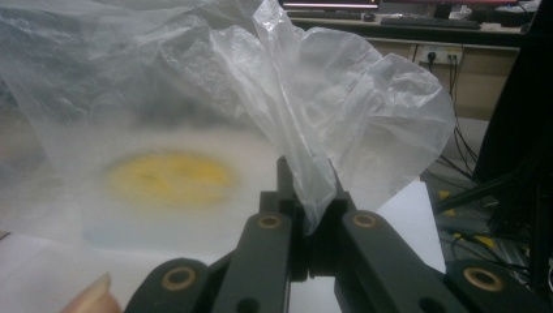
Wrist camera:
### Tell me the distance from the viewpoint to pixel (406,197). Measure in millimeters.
Approximately 418 millimeters

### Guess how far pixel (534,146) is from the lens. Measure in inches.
Approximately 41.4 inches

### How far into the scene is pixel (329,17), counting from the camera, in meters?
Approximately 1.669 meters

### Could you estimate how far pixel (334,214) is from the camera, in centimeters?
Approximately 8.1 centimeters

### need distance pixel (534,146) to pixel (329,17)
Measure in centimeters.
Approximately 119.2 centimeters

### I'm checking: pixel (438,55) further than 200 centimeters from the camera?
No

